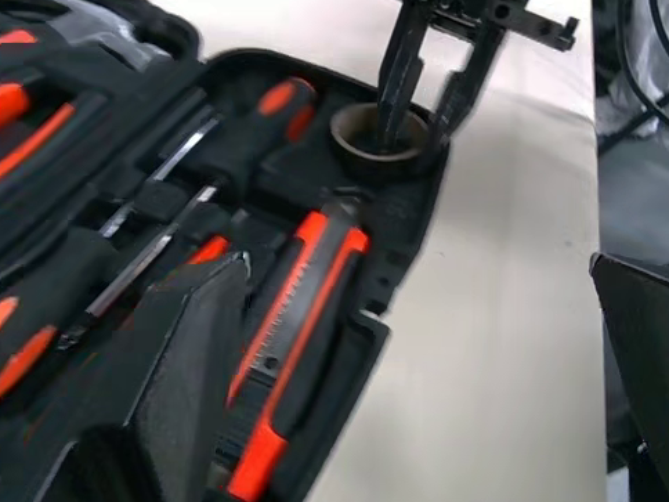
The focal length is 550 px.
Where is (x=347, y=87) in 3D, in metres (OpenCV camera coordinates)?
(0.007, -0.087, 0.292)

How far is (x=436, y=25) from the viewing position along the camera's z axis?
251 millimetres

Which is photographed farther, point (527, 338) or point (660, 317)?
point (527, 338)

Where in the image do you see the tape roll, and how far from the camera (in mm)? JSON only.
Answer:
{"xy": [378, 138], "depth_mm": 270}

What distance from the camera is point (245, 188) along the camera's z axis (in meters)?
0.247

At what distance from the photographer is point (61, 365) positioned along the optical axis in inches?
7.34

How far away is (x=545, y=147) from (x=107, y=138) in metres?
0.240

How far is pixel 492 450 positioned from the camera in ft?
0.648

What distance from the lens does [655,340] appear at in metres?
0.078

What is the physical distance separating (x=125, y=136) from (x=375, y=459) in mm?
170

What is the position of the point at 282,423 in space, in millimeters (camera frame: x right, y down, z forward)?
(-17, 57, 181)

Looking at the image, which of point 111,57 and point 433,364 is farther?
point 111,57

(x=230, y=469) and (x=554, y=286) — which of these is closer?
(x=230, y=469)

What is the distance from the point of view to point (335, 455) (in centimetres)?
19.1

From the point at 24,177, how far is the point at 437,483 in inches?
7.60

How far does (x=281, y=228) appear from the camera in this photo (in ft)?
0.766

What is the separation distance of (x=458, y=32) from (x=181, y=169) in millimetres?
140

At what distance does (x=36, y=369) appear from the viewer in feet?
0.605
